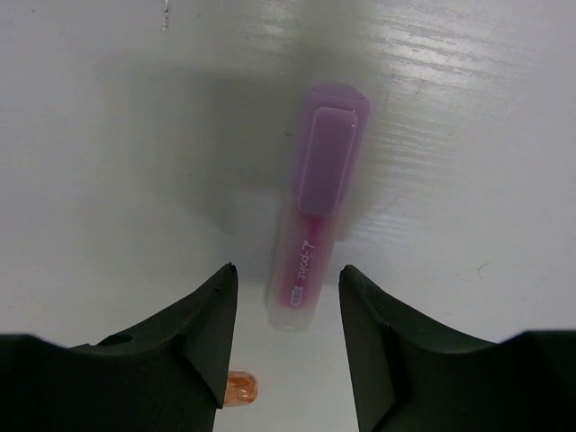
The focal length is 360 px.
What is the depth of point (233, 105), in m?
0.133
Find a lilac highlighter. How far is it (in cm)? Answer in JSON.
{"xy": [337, 110], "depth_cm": 12.2}
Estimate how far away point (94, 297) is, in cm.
19.1
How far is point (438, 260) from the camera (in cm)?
16.5
